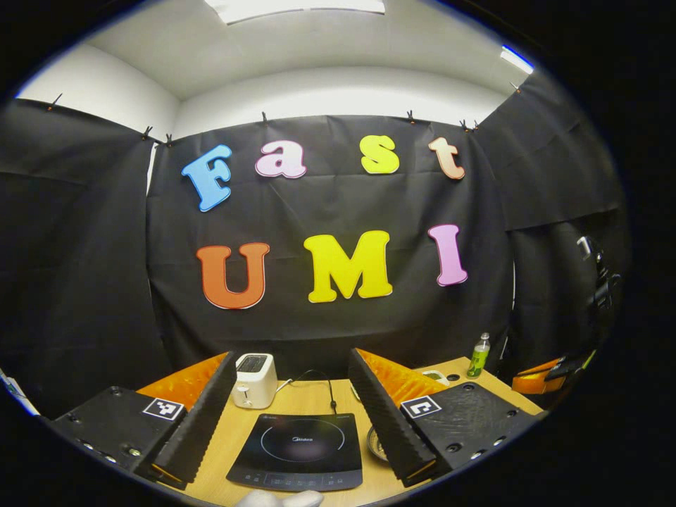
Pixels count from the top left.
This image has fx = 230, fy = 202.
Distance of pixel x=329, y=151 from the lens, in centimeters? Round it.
93

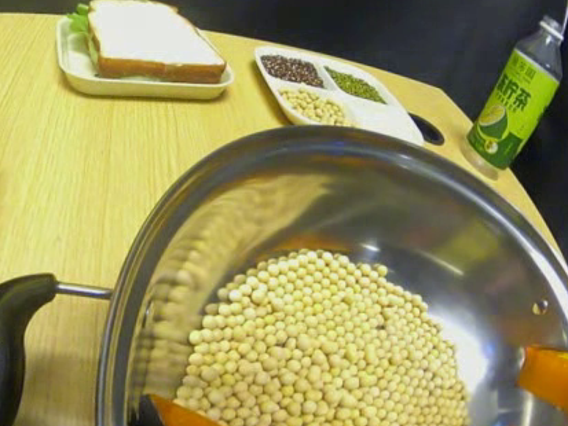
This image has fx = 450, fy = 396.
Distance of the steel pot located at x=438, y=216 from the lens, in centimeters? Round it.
25

